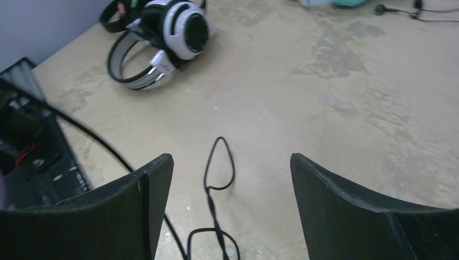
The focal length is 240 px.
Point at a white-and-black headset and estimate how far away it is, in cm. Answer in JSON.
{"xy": [172, 24], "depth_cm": 39.0}
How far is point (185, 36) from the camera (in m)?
0.399
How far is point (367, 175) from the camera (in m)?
0.293
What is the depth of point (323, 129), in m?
0.336
